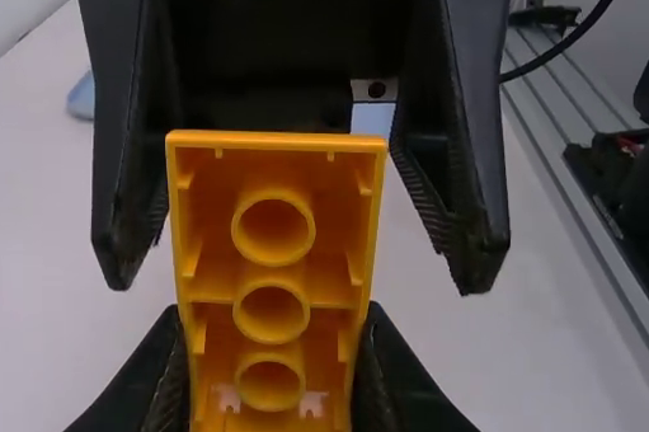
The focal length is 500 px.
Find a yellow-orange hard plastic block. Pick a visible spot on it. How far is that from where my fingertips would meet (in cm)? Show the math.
Where the fingertips would meet: at (259, 333), depth ≈ 9.5 cm
Yellow-orange hard plastic block: at (276, 211), depth ≈ 8.4 cm
Ahead = object depth - fingertip depth = 8.4 - 9.5 = -1.1 cm
Right of the fingertips ≈ 0.3 cm
Down from the fingertips ≈ -2.5 cm
Distance = √(ahead² + right² + down²) = √((-1.1)² + 0.3² + (-2.5)²) = 2.7 cm
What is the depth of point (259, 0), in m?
0.131
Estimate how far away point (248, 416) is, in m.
0.095
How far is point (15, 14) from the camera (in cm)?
71.6
